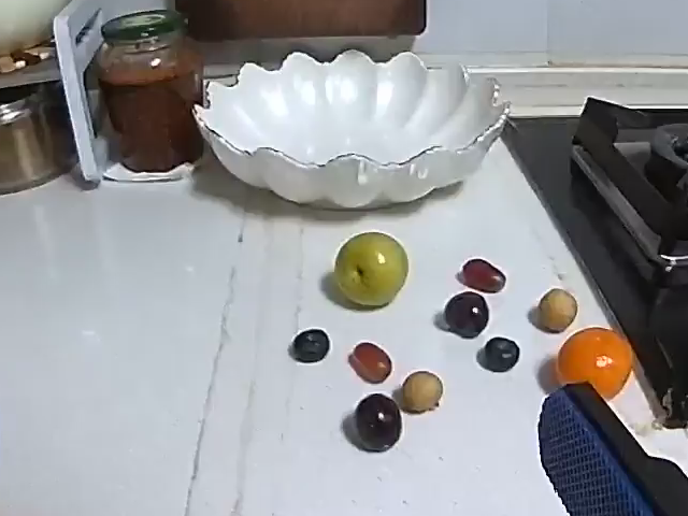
- distance from camera to the jar at pixel (152,67): 59.0 cm
- distance from camera to the green apple: 41.5 cm
- distance from camera to the white scalloped bowl: 67.4 cm
- gripper opening for the jar at pixel (152,67): 9.3 cm
